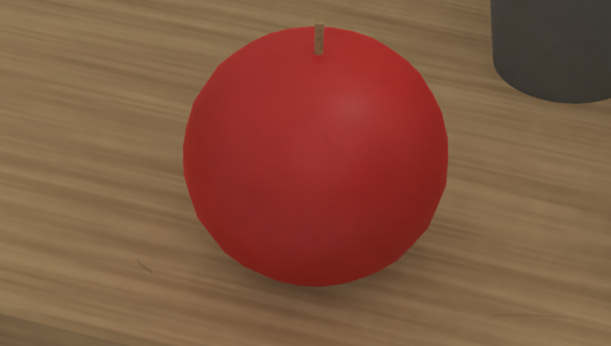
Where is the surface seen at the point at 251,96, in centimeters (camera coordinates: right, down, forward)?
(-1.5, -2.1, 56.7)

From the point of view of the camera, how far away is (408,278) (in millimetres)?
607

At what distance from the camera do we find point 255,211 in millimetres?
564

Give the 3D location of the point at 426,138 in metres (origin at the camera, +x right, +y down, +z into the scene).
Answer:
(0.034, -0.010, 0.573)

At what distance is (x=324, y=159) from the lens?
557 millimetres

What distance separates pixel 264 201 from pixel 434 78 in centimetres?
14.9

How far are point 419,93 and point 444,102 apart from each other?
0.345 ft

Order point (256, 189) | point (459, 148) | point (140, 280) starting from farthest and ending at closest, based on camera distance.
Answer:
1. point (459, 148)
2. point (140, 280)
3. point (256, 189)

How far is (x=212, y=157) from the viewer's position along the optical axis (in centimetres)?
57.0

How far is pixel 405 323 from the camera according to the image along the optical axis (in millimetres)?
591

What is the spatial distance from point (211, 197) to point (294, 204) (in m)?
0.027

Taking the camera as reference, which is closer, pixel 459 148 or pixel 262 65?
pixel 262 65

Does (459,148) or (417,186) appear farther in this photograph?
(459,148)

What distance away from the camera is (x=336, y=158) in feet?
1.829

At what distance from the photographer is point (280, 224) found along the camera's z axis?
564 millimetres

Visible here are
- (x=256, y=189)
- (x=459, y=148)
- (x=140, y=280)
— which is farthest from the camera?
(x=459, y=148)

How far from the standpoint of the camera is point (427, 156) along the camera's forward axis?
22.56 inches

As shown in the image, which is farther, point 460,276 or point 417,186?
point 460,276

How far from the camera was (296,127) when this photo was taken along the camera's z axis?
0.559 metres

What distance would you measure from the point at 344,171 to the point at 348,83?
25 mm

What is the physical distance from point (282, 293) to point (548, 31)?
0.136 meters

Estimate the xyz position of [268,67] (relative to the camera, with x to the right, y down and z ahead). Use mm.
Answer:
(-10, -30, 572)

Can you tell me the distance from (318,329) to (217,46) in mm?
154
